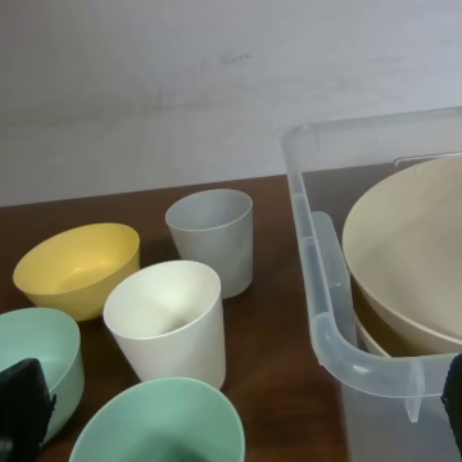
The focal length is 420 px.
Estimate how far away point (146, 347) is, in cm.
24.0
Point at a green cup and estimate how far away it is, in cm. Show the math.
Position in the image: (168, 422)
Edge pixels: (91, 419), (239, 419)
Size in pixels = 239 - 91 = 148 px
True size ~ 6.9 cm
Depth = focal length * true size / size in pixels = 420 * 6.9 / 148 = 19.6 cm
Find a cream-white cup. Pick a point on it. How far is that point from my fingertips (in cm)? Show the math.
Where the fingertips would meet: at (247, 379), depth ~ 9.5 cm
Cream-white cup: at (163, 306), depth ~ 30.9 cm
Forward = object depth - fingertip depth = 30.9 - 9.5 = 21.4 cm
Right of the fingertips ~ -6.4 cm
Down from the fingertips ~ 2.1 cm
Straight-line distance = sqrt(forward**2 + right**2 + down**2) = sqrt(21.4**2 + (-6.4)**2 + 2.1**2) = 22.4 cm
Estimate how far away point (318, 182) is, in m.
0.360
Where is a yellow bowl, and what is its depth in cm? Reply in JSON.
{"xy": [68, 273], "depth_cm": 44.3}
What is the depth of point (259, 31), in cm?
53.0
